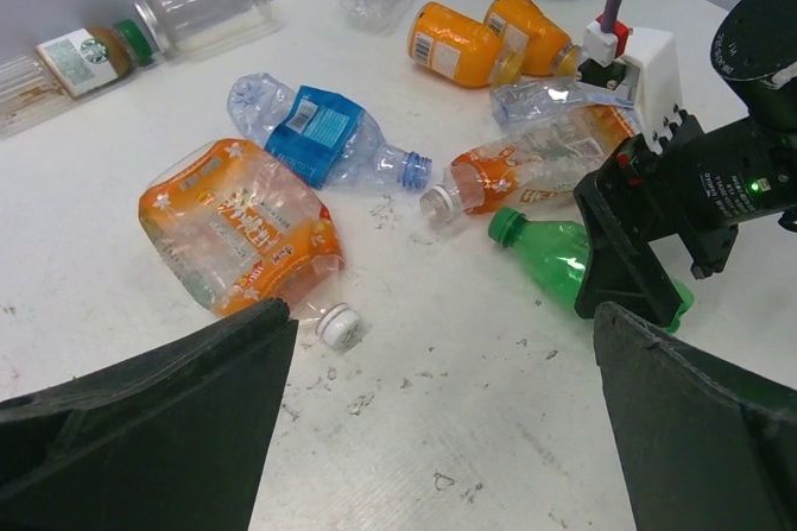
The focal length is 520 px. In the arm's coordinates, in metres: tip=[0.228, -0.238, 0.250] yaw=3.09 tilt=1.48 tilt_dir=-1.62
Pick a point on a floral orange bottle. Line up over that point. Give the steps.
Floral orange bottle: pixel (455, 46)
Going straight down, the gripper lands at: (439, 474)
Offset right in the image ~ 0.002 m
Offset up in the image ~ 0.386 m
Image right, in the arm's axes = (cos(yaw), sin(yaw)) = (cos(3.09), sin(3.09)) = (-0.999, 0.052)
Image up, in the arm's axes = (-sin(yaw), cos(yaw)) = (-0.052, -0.999)
Move = offset right * image right + offset up * image up = 0.002 * (-0.999, 0.052) + 0.386 * (-0.052, -0.999) = (-0.022, -0.386) m
Target = tip + move = (0.228, -0.238) + (-0.022, -0.386) = (0.206, -0.624) m
Length of the move = sqrt((-0.022)**2 + (-0.386)**2) = 0.387 m
Lined up already (within 0.02 m)? 0.387 >= 0.02, so no
